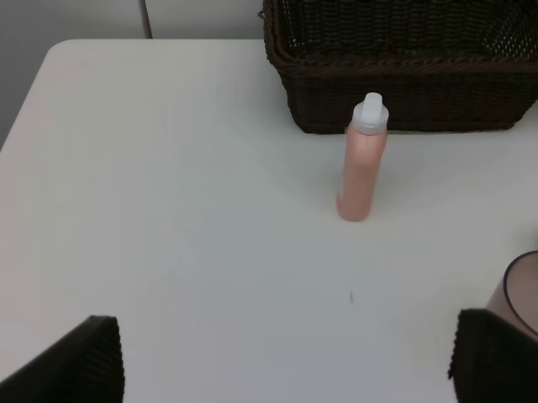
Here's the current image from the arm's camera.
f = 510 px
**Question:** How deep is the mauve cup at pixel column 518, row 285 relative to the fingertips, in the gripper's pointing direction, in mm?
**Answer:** 174 mm more.

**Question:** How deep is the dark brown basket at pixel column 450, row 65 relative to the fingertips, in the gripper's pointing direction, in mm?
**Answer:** 366 mm more.

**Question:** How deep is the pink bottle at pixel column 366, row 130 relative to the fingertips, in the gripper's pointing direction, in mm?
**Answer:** 281 mm more.

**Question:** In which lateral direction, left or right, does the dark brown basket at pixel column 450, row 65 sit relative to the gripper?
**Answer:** Hmm, right.

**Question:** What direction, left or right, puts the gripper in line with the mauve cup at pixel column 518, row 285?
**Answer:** I'm going with right.

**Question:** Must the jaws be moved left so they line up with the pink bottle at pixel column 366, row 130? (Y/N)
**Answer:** N

